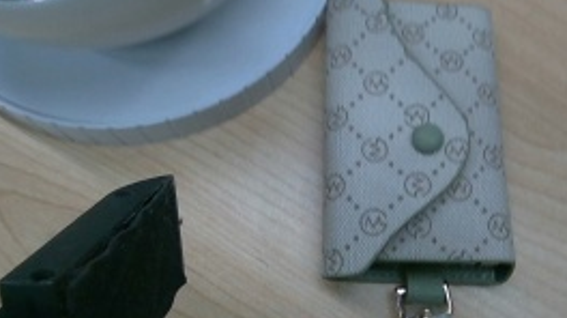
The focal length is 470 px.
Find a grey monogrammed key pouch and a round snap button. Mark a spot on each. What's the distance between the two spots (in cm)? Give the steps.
Grey monogrammed key pouch: at (415, 166), depth: about 15.1 cm
Round snap button: at (428, 140), depth: about 15.2 cm
Gap across the image: about 0.9 cm
Depth gap = 15.2 - 15.1 = 0.1 cm
Straight-line distance = sqrt(gap across the image^2 + depth gap^2) = sqrt(0.9^2 + 0.1^2) = 0.9 cm
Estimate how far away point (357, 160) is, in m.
0.152
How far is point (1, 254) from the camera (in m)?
0.162
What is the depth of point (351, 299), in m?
0.162
